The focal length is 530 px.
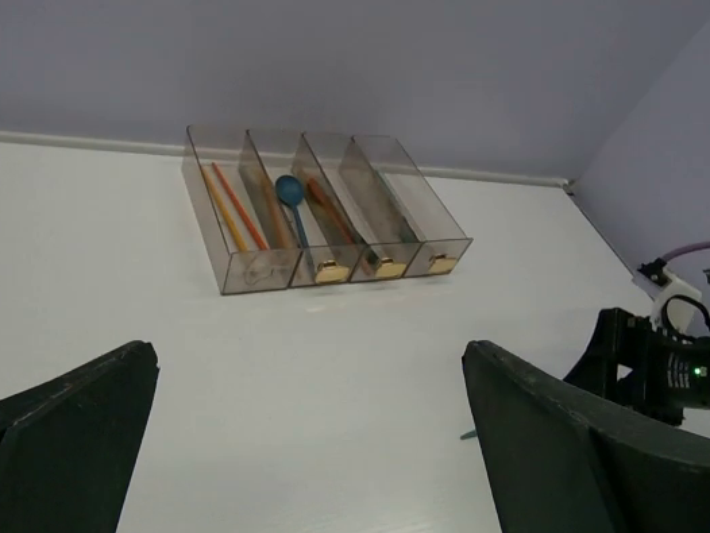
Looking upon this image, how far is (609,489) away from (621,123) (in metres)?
1.022

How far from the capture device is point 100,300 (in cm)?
49.2

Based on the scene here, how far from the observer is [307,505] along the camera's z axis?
0.427 meters

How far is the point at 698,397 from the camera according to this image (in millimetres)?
438

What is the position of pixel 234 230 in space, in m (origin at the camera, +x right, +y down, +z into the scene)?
(-0.141, -0.042, 0.614)

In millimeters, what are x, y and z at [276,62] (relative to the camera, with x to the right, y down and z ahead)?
(-99, -253, 663)

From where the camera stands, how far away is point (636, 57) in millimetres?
850

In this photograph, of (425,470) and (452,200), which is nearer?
(425,470)

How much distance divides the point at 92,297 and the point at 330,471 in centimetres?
27.7

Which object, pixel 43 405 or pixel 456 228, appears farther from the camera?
pixel 456 228

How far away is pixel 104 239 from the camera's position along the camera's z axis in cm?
54.4

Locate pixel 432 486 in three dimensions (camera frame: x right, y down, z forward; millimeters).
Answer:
(72, 203, 481)

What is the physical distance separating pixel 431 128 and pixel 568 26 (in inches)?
9.02

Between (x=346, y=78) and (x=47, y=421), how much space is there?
26.81 inches

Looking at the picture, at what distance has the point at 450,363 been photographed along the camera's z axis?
23.37 inches

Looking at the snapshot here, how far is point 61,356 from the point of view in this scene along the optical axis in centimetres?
43.9

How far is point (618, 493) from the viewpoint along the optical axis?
0.073 metres

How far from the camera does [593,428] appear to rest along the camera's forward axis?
0.274ft

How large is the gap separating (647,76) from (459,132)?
1.064 ft

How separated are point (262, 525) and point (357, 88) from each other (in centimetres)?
55.7

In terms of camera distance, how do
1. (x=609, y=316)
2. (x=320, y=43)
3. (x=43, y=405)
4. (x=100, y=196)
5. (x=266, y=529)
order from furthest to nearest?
1. (x=320, y=43)
2. (x=100, y=196)
3. (x=609, y=316)
4. (x=266, y=529)
5. (x=43, y=405)

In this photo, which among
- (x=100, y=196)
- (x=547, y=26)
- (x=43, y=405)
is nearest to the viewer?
(x=43, y=405)

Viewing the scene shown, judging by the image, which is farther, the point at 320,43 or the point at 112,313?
the point at 320,43
